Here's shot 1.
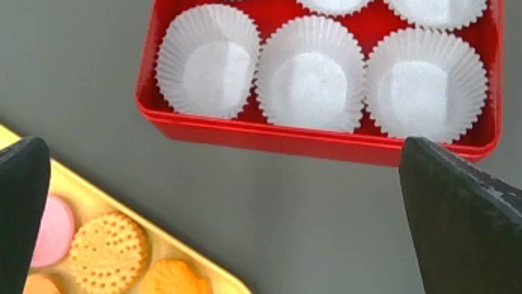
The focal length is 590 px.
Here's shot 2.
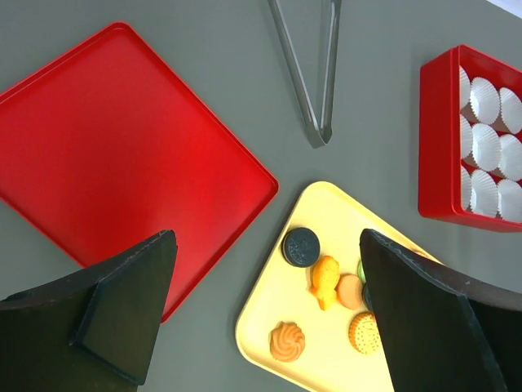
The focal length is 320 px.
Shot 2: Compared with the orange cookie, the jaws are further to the left in the image.
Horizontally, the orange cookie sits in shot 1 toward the left.
